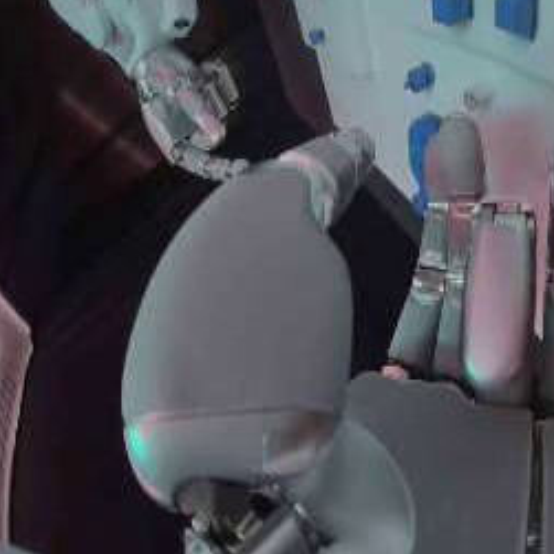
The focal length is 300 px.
Of the two, point (493, 144) and point (524, 87), which is closest to the camera? Tell me briefly. Answer: Point (524, 87), by the look of it.
From this vantage point, how far off is point (508, 80)? Answer in a sentence. Answer: I'd say 0.10 metres.
What's the camera's distance to point (533, 51)? Tell me briefly. Answer: About 0.07 metres.
How far does the camera sit from point (190, 18)? Answer in a sentence. Answer: Point (190, 18) sits about 0.30 metres away.
I'd like the distance from the camera to point (486, 62). Answer in a sentence. Answer: I'd say 0.10 metres.
